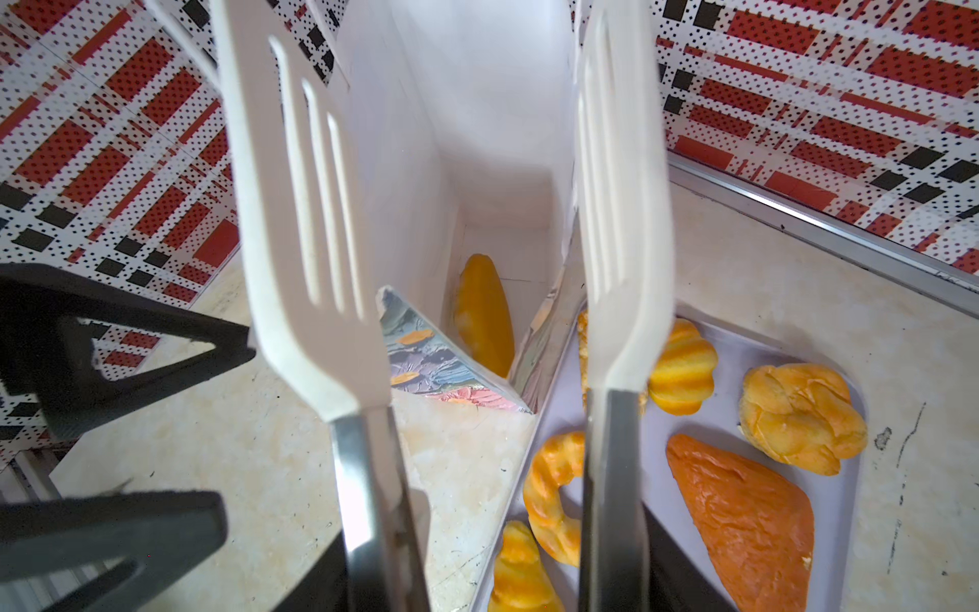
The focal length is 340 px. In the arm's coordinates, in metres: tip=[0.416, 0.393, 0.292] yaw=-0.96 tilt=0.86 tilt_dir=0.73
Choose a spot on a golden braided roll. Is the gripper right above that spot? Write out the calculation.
Golden braided roll: pixel (559, 460)
Going straight down, the gripper lands at: (528, 460)
Gap right in the picture ≈ 0.029 m
Gap up in the picture ≈ 0.001 m
Picture right, in the arm's axes = (cos(yaw), sin(yaw)) = (cos(-0.96), sin(-0.96)) = (0.574, -0.819)
Picture up, in the arm's axes = (-sin(yaw), cos(yaw)) = (0.819, 0.574)
Move = gap right · picture right + gap up · picture up = 0.029 · (0.574, -0.819) + 0.001 · (0.819, 0.574) = (0.017, -0.023) m
New position = tip + move = (0.416, 0.393) + (0.017, -0.023) = (0.433, 0.370) m
Distance to move = √(0.017² + (-0.023)²) = 0.029 m
Lined up (within 0.02 m)? 0.029 ≥ 0.02, so no
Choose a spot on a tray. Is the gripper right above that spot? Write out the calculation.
Tray: pixel (742, 353)
Going straight down, the gripper lands at: (528, 460)
Gap right in the picture ≈ 0.218 m
Gap up in the picture ≈ 0.092 m
Picture right, in the arm's axes = (cos(yaw), sin(yaw)) = (cos(-0.96), sin(-0.96)) = (0.574, -0.819)
Picture up, in the arm's axes = (-sin(yaw), cos(yaw)) = (0.819, 0.574)
Move = gap right · picture right + gap up · picture up = 0.218 · (0.574, -0.819) + 0.092 · (0.819, 0.574) = (0.200, -0.126) m
New position = tip + move = (0.416, 0.393) + (0.200, -0.126) = (0.616, 0.267) m
Distance to move = √(0.200² + (-0.126)²) = 0.236 m
Lined up (within 0.02 m)? 0.236 ≥ 0.02, so no
